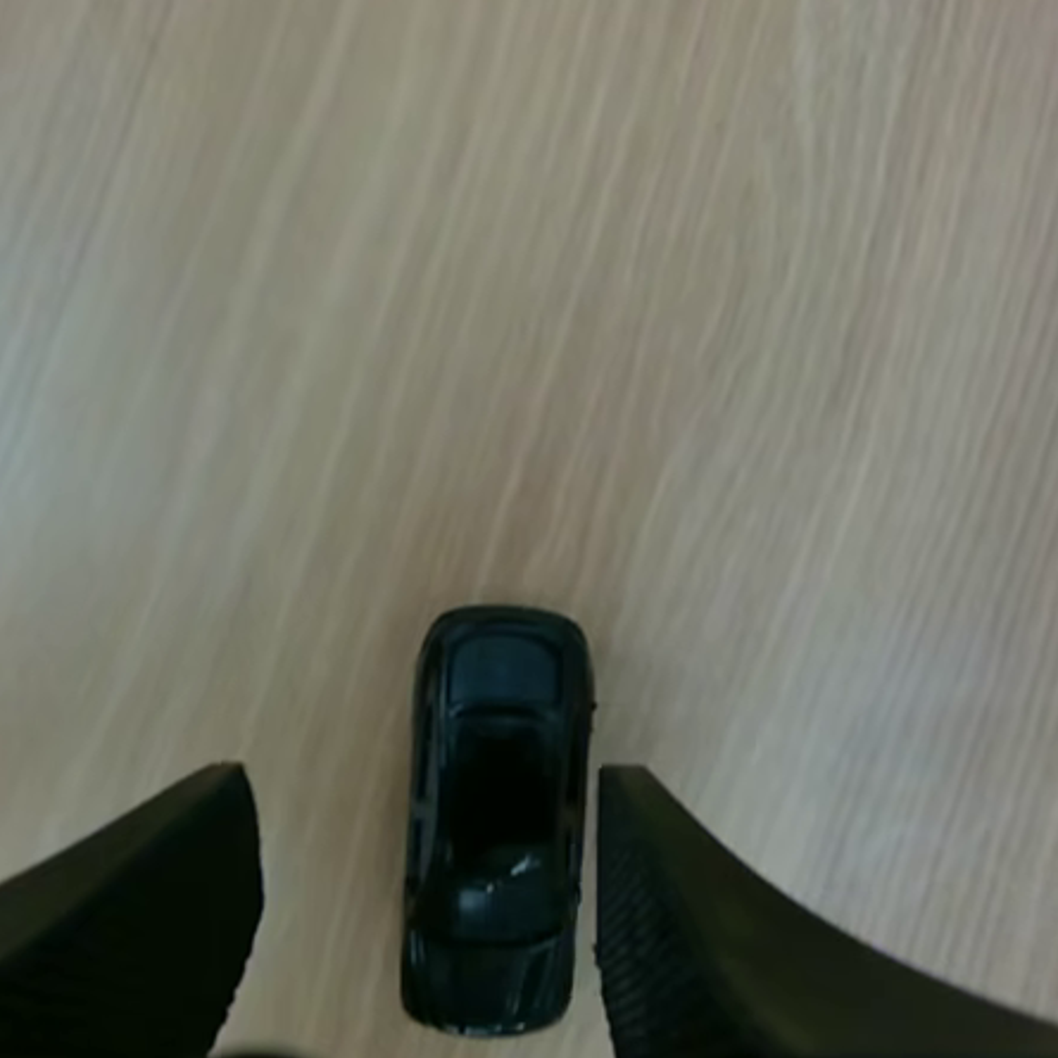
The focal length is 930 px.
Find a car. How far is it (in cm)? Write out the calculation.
Location: (502, 676)
Edge pixels: (486, 1036), (508, 606)
Size in pixels = √((508 - 486)² + (1036 - 606)²) = 431 px
Actual size ≈ 6.7 cm
Depth = focal length × actual size / size in pixels = 930 × 6.7 / 431 = 14.5 cm
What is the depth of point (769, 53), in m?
0.164
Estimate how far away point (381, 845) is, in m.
0.158
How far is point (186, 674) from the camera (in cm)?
15.7
